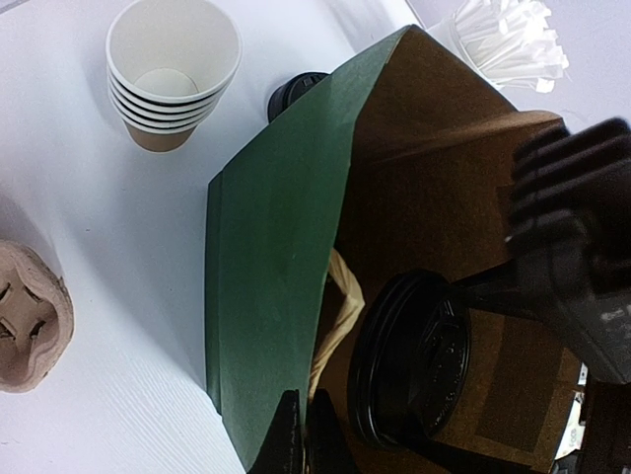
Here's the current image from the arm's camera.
### Which has the larger distance to the camera, the spot at pixel (163,303) or the spot at pixel (318,199)?
The spot at pixel (163,303).

### Which has the larger distance to the camera, the spot at pixel (261,31) or the spot at pixel (143,322)?
The spot at pixel (261,31).

### The spot at pixel (193,143) — depth?
31.3 centimeters.

### Camera distance of the spot at pixel (198,206)?
30.9 centimeters.

### What's the distance to the spot at pixel (506,69) from the camera position?
27.5 centimeters.

